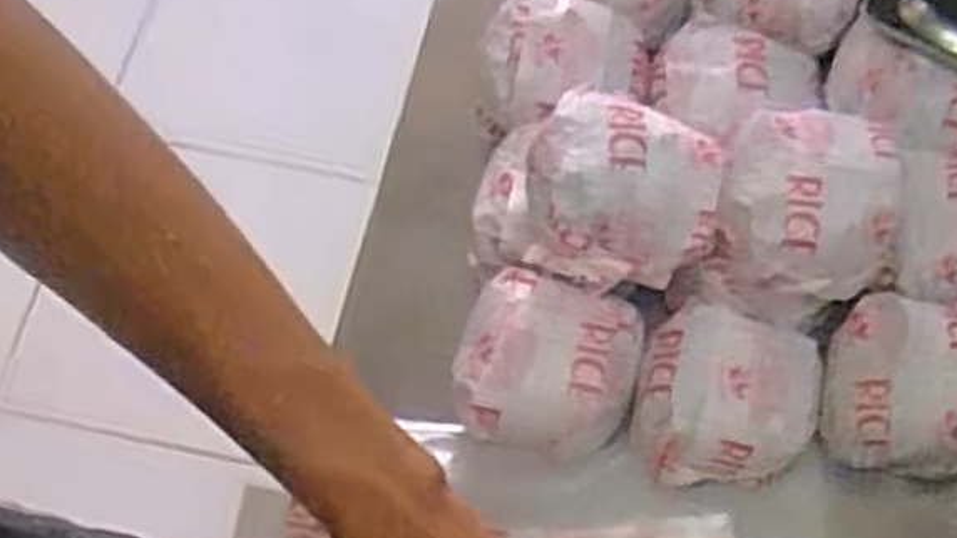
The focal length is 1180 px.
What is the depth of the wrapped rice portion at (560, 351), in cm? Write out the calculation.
Opposite edges: (457, 347), (633, 396)
Physical span: about 8.5 cm
Apparent span = sqrt((633 - 457)^2 + (396 - 347)^2) = 183 px
Depth = focal length * physical span / apparent span = 1180 * 8.5 / 183 = 54.8 cm
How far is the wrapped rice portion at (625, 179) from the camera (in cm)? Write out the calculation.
Opposite edges: (601, 92), (602, 288)
Physical span: about 8.9 cm
Apparent span = sqrt((602 - 601)^2 + (288 - 92)^2) = 196 px
Depth = focal length * physical span / apparent span = 1180 * 8.9 / 196 = 53.6 cm
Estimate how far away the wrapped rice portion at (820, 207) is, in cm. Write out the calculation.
Opposite edges: (808, 109), (808, 303)
Physical span: about 8.8 cm
Apparent span = 303 - 109 = 194 px
Depth = focal length * physical span / apparent span = 1180 * 8.8 / 194 = 53.5 cm
